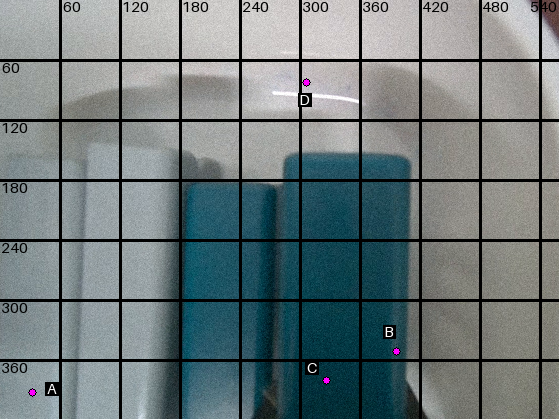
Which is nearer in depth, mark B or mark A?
Mark B.
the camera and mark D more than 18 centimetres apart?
No.
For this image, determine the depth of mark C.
7.0 centimetres.
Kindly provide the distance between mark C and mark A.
9.1 centimetres.
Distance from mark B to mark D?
9.0 centimetres.
